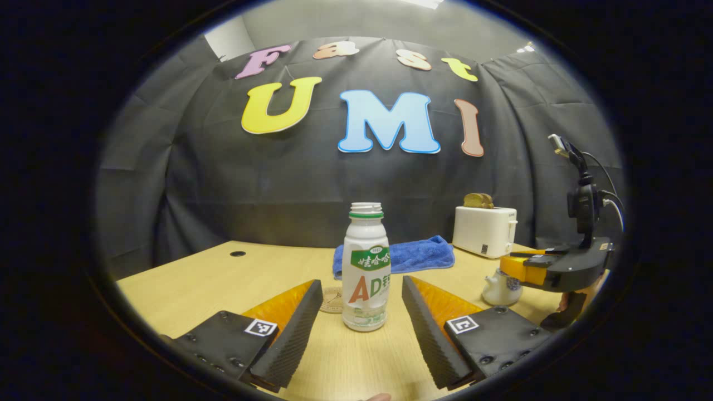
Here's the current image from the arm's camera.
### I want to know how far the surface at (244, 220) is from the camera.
~0.607 m

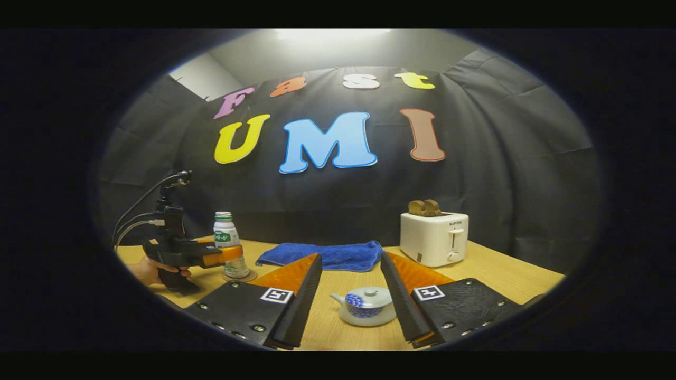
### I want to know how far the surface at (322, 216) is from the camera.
~0.564 m

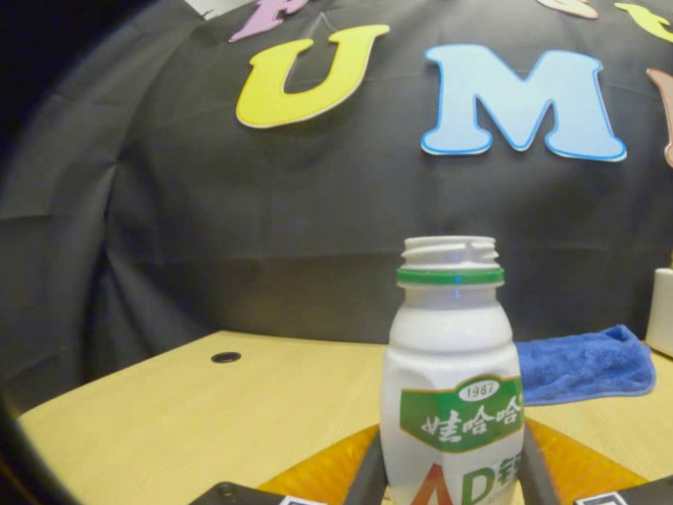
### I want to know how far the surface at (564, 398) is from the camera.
~0.264 m

